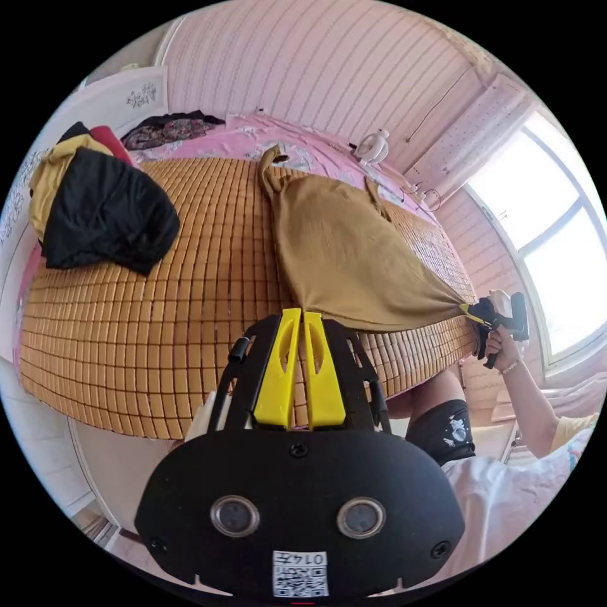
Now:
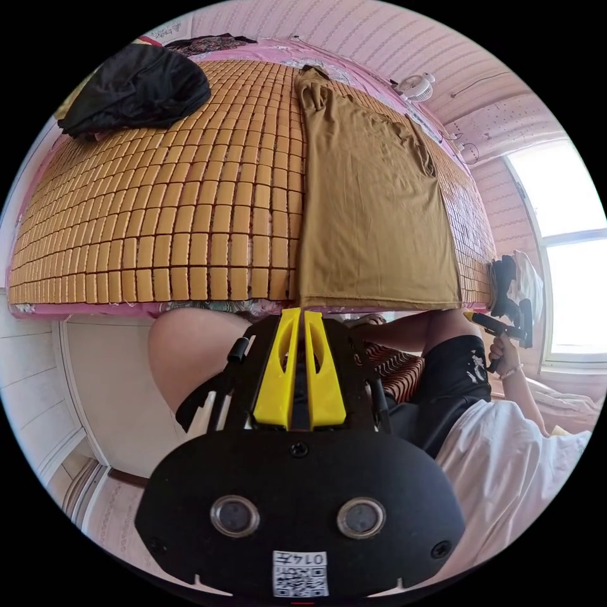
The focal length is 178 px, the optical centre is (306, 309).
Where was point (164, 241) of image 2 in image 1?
[170, 400]
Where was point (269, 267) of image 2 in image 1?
hidden
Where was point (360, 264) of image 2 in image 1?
hidden
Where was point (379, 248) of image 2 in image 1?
hidden
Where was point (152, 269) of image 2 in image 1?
[165, 419]
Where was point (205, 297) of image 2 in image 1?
hidden
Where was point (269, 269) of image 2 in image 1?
hidden
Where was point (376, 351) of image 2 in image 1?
hidden
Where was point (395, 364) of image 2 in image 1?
hidden
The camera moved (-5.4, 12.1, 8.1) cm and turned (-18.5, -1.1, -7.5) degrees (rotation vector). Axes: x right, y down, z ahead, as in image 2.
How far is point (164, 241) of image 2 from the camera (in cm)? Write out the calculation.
In image 1: (170, 400)
Lens distortion: too large to triangulate
Estimated depth ≈ 16.3 cm
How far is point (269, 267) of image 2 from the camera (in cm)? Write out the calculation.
In image 1: hidden, so can't triangulate
Estimated depth ≈ 21.3 cm
